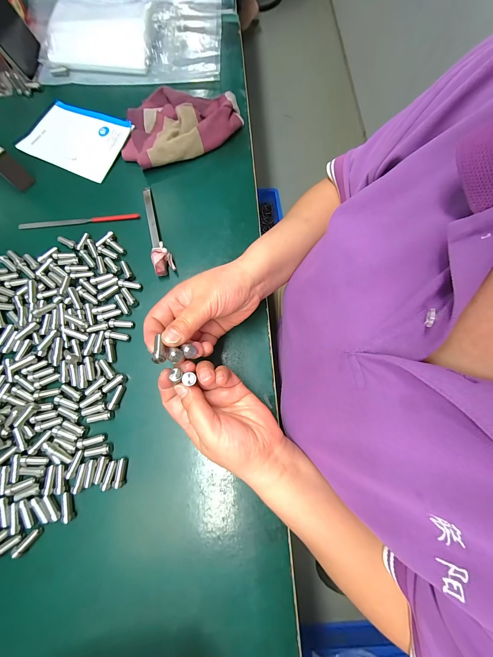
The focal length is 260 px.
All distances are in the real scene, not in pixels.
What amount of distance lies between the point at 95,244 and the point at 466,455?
412 mm

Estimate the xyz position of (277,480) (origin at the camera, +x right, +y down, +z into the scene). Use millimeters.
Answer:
(27, 128, 223)

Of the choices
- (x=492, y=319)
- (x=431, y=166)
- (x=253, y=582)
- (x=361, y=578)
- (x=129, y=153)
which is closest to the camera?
(x=492, y=319)

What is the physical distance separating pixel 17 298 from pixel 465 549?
1.512 ft

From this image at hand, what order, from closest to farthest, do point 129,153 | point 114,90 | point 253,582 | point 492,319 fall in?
point 492,319 < point 253,582 < point 129,153 < point 114,90

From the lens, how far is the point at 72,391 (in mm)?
291

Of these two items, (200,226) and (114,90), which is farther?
(114,90)

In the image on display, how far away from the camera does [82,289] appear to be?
32.4cm

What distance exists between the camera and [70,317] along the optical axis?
12.03 inches

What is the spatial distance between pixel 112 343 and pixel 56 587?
0.786 ft

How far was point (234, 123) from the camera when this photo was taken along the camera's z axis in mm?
385

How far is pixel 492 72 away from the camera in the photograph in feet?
0.526

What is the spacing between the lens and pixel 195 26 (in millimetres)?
455

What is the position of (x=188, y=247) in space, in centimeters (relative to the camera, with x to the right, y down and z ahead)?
(-7.5, -10.6, 34.2)

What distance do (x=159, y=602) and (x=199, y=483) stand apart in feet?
0.348

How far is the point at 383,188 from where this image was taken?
20.9 centimetres

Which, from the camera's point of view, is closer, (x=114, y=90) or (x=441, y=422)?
(x=441, y=422)

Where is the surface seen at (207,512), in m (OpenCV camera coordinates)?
(-0.040, 0.186, 0.266)

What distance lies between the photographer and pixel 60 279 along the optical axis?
1.077 ft

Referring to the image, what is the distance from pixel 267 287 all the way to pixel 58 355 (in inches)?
9.77

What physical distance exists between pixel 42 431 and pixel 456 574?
0.360 m

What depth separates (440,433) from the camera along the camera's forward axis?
158 mm

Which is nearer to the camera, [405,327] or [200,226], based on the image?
[405,327]
